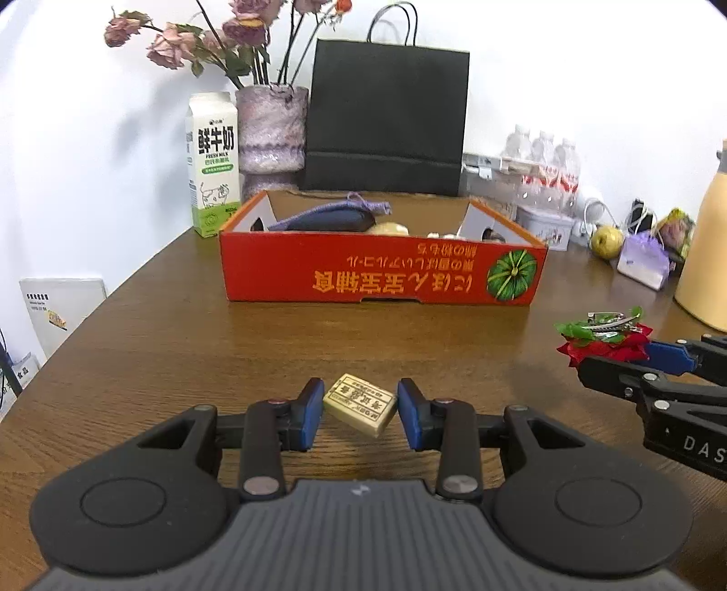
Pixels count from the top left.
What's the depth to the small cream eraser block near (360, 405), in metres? 0.143 metres.
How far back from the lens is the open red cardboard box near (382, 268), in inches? 12.2 inches.
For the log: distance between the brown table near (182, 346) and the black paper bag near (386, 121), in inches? 17.5 inches.
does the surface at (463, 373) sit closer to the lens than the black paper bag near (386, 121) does Yes.
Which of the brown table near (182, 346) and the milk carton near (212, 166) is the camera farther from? The milk carton.
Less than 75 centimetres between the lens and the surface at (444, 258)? Yes.
